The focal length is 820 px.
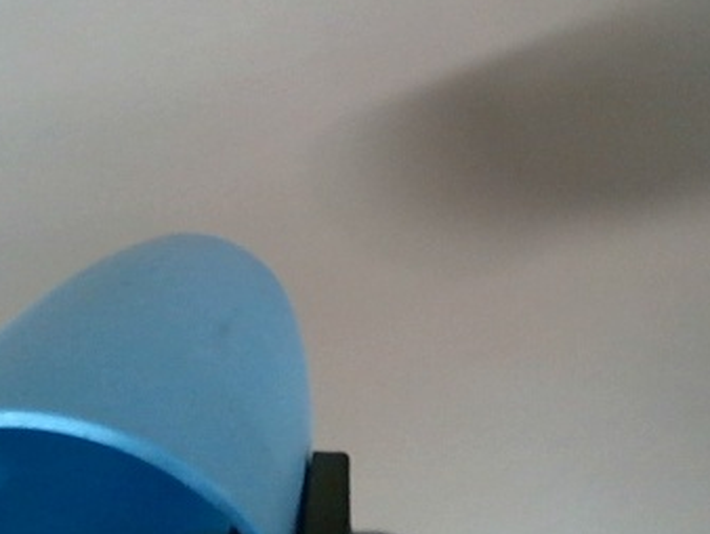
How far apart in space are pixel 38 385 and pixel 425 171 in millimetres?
224

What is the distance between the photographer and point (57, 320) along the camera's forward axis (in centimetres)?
14.6

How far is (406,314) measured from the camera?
36.0cm

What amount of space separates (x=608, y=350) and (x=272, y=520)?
25.4 centimetres

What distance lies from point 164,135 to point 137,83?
2.4 centimetres

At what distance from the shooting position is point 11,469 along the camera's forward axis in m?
0.177

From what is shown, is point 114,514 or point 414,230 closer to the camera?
point 114,514

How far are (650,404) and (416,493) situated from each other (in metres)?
0.123

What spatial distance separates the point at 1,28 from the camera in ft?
1.077

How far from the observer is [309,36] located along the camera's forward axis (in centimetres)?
30.5

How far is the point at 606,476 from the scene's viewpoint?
15.08 inches

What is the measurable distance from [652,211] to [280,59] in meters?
0.156

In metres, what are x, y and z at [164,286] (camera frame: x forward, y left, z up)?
(0.177, 0.041, -0.004)

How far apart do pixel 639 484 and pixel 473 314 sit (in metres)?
0.117

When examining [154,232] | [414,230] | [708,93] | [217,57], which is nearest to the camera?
[708,93]

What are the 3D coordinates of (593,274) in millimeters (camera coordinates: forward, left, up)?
(332, -97, -3)

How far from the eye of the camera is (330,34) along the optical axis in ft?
0.994

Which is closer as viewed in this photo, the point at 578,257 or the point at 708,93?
the point at 708,93

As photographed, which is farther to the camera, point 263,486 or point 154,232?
point 154,232

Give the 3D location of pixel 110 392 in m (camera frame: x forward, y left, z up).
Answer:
(0.122, 0.036, -0.018)

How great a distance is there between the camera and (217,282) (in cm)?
23.0

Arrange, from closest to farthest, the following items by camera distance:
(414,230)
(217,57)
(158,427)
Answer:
(158,427) < (217,57) < (414,230)

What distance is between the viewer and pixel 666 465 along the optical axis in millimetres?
373
